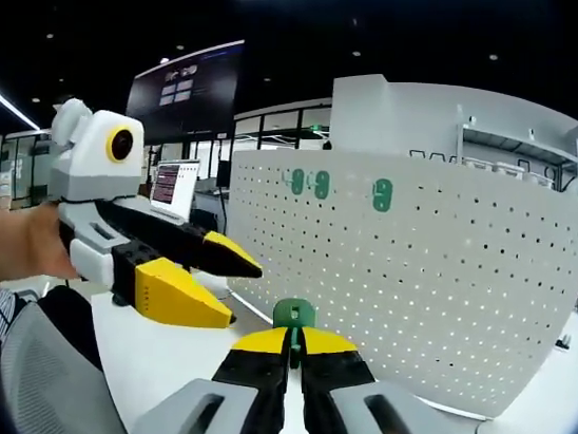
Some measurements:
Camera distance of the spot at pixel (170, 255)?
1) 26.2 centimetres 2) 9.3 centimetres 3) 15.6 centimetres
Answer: 3
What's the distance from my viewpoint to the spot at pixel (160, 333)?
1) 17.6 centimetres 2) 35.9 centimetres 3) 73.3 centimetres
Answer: 2
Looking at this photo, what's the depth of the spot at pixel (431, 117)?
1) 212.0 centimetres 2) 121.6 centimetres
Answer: 1
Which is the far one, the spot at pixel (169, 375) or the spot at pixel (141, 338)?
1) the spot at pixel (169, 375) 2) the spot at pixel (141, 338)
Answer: 2
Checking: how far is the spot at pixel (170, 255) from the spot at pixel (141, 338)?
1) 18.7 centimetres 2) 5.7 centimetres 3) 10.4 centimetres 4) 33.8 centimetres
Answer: 4
